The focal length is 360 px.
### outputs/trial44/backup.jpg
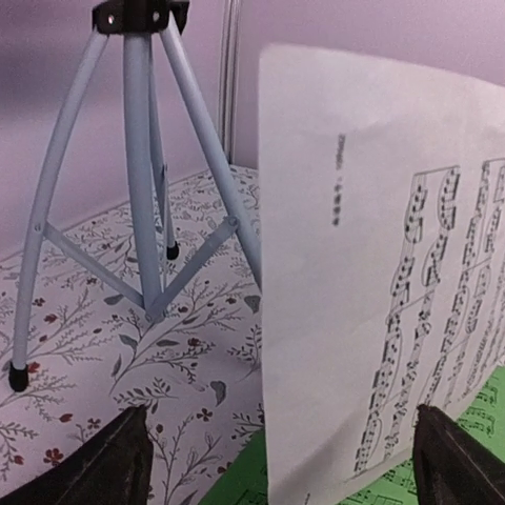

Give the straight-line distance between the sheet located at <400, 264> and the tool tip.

2 inches

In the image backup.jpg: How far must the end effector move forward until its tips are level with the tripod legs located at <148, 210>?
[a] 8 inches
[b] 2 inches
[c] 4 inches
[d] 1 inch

a

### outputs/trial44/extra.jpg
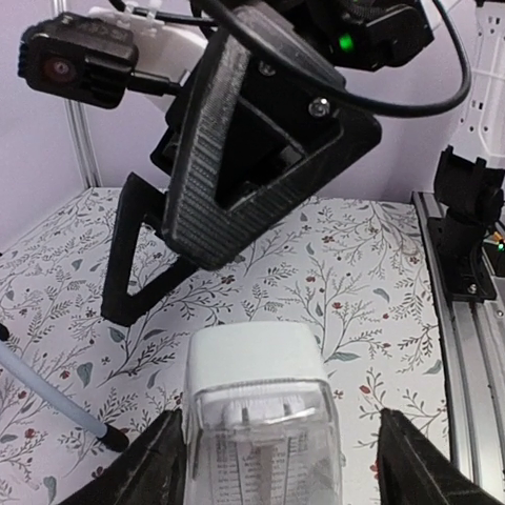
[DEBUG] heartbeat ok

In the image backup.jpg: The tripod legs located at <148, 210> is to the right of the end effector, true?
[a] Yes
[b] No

b

